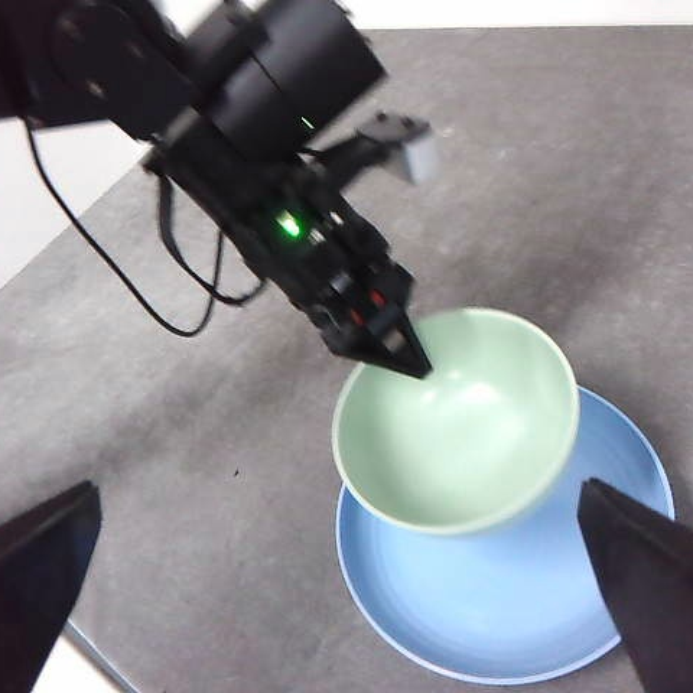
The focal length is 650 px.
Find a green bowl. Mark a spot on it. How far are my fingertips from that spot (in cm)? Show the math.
Where the fingertips would meet: at (344, 500), depth ≈ 12.3 cm
Green bowl: at (445, 454), depth ≈ 38.5 cm
Forward = object depth - fingertip depth = 38.5 - 12.3 = 26.2 cm
Right of the fingertips ≈ 6.2 cm
Down from the fingertips ≈ 3.5 cm
Total distance = √(forward² + right² + down²) = √(26.2² + 6.2² + 3.5²) = 27.2 cm
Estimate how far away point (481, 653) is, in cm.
36.0
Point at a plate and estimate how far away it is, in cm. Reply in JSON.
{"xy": [498, 605], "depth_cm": 37.7}
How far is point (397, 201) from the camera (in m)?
0.65
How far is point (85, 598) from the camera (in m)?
0.48
